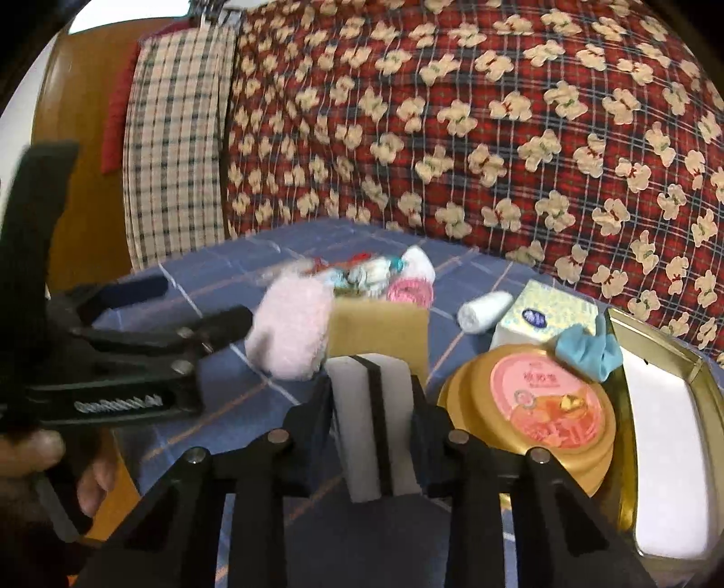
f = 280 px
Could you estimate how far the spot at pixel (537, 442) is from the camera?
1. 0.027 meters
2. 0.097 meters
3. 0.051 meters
2.
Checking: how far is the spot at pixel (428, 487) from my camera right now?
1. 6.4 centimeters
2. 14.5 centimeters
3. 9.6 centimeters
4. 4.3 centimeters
1.
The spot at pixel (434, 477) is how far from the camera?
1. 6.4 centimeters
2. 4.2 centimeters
1.
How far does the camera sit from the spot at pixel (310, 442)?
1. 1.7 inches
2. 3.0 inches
2.
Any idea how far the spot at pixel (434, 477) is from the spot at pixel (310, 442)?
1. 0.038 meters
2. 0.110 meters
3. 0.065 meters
1.
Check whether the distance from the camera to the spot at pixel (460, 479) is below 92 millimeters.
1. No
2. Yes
2.
